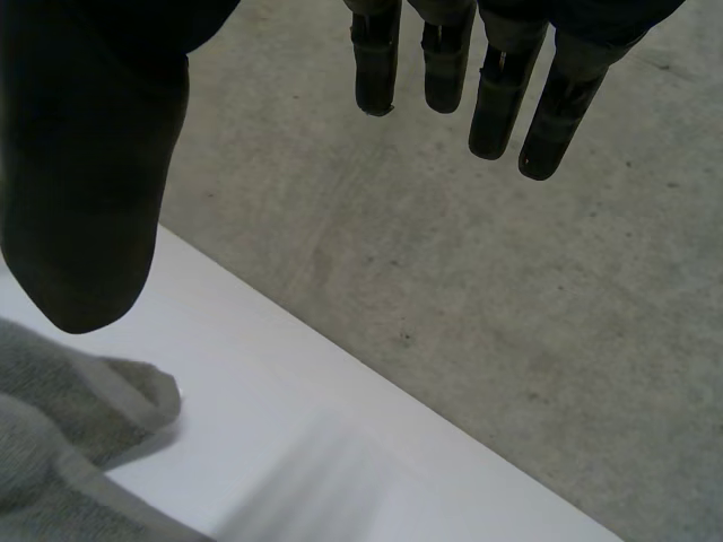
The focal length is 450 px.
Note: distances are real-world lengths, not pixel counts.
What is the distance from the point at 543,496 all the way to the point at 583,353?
21.0 cm

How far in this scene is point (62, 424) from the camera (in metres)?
0.32

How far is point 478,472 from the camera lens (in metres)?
0.60

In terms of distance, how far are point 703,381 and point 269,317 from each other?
1.986ft

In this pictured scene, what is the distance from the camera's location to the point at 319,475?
445 millimetres

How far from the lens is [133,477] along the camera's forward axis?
0.34 meters

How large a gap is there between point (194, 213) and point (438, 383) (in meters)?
0.51

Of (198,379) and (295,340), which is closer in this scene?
(198,379)

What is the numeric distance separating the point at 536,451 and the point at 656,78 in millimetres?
530

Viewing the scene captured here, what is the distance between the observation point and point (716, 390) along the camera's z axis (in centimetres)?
56.7

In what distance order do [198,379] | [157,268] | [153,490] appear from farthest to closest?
[157,268]
[198,379]
[153,490]

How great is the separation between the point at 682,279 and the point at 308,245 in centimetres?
52.8

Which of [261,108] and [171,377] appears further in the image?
[261,108]

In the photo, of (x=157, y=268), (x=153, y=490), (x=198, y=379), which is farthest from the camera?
(x=157, y=268)

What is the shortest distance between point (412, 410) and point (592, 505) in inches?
11.31

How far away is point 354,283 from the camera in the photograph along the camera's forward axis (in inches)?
28.21

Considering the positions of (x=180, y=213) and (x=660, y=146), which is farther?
(x=180, y=213)

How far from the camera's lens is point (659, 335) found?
0.58m

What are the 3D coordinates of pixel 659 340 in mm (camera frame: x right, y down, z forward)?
(398, 97, 583)

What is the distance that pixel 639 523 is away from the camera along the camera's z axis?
2.019 ft

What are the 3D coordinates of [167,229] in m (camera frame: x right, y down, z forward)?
(-0.352, -0.070, 0.823)

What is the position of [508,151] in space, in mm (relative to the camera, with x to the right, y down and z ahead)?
(211, -161, 618)

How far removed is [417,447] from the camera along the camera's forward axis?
1.901 feet
